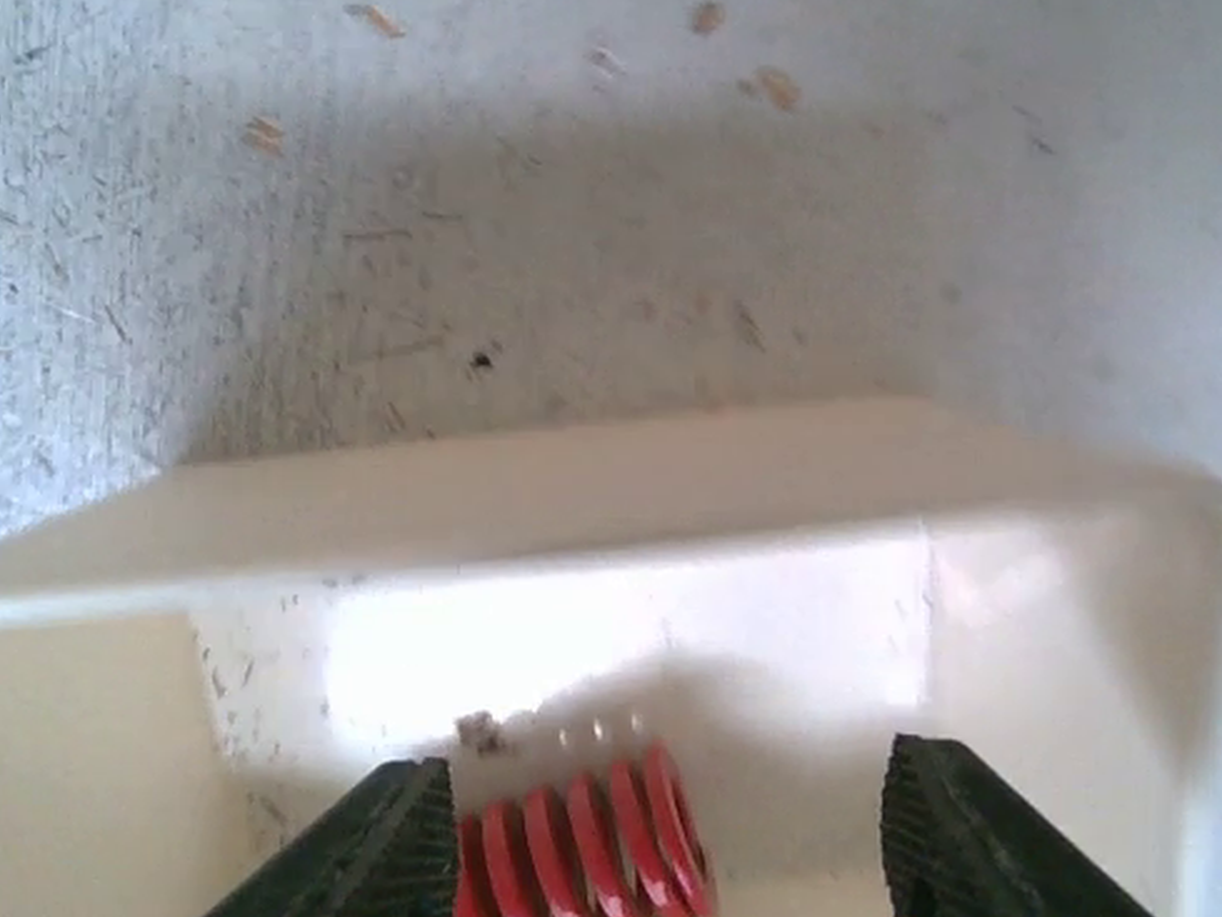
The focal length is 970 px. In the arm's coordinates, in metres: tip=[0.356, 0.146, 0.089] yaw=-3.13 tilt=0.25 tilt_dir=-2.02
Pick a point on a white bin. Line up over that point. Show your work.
White bin: at (111, 703)
Spot straight below the gripper: (611, 552)
Error right in the picture ~ -0.076 m
Error up in the picture ~ -0.012 m
Picture right, in the arm's axes = (cos(yaw), sin(yaw)) = (cos(-3.13), sin(-3.13)) = (-1.000, -0.012)
Picture up, in the arm's axes = (-sin(yaw), cos(yaw)) = (0.012, -1.000)
Move = error right * picture right + error up * picture up = -0.076 * (-1.000, -0.012) + (-0.012) * (0.012, -1.000) = (0.076, 0.013) m
Target = tip + move = (0.356, 0.146) + (0.076, 0.013) = (0.432, 0.159) m
Distance to move = sqrt(0.076**2 + 0.013**2) = 0.077 m
Lined up to begin with (within 0.02 m)? 0.077 >= 0.02, so no
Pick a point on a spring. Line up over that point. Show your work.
Spring: at (548, 895)
Spot straight below the gripper: (611, 552)
Error right in the picture ~ -0.013 m
Error up in the picture ~ -0.049 m
Picture right, in the arm's axes = (cos(yaw), sin(yaw)) = (cos(-3.13), sin(-3.13)) = (-1.000, -0.012)
Picture up, in the arm's axes = (-sin(yaw), cos(yaw)) = (0.012, -1.000)
Move = error right * picture right + error up * picture up = -0.013 * (-1.000, -0.012) + (-0.049) * (0.012, -1.000) = (0.012, 0.049) m
Target = tip + move = (0.356, 0.146) + (0.012, 0.049) = (0.368, 0.195) m
Distance to move = sqrt(0.012**2 + 0.049**2) = 0.050 m
Lined up to begin with (within 0.02 m)? 0.050 >= 0.02, so no
